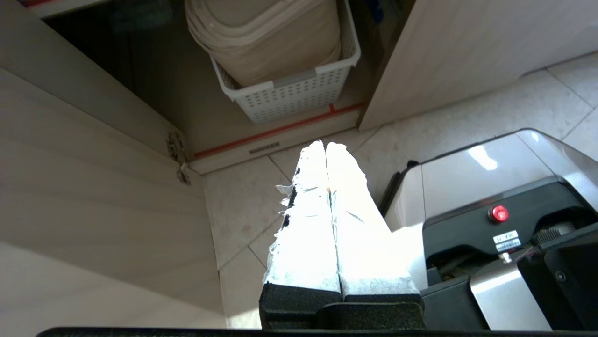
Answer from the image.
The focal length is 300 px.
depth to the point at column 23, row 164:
25.6 centimeters
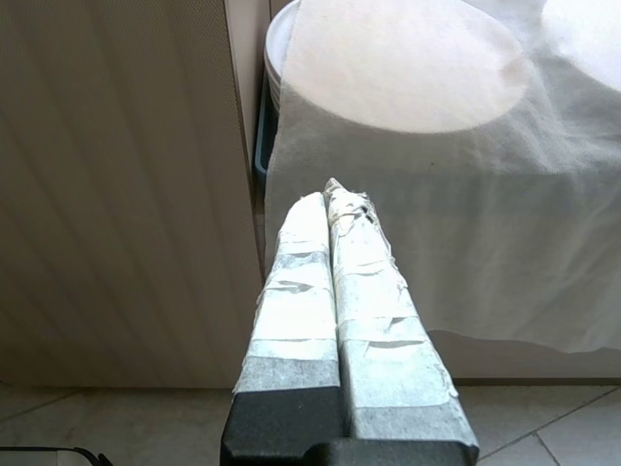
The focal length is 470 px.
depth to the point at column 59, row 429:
68.3 centimeters
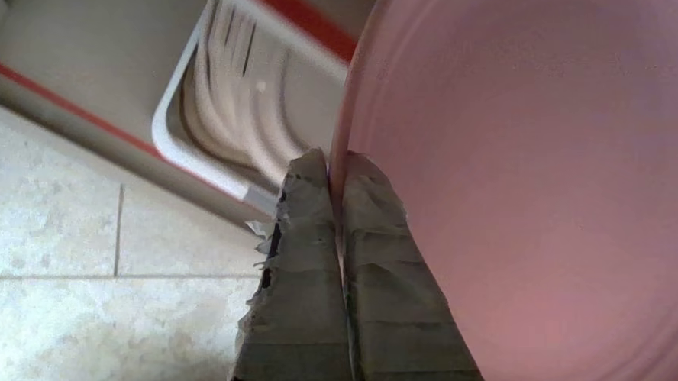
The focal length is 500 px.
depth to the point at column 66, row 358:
58.9 centimeters
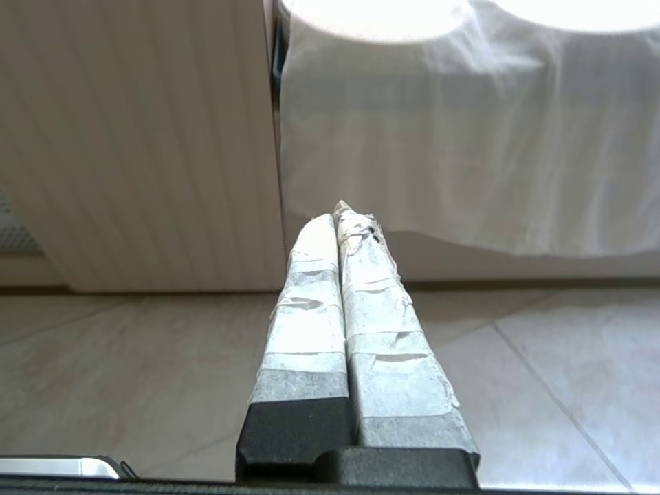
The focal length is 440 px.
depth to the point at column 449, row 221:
68.4 centimeters
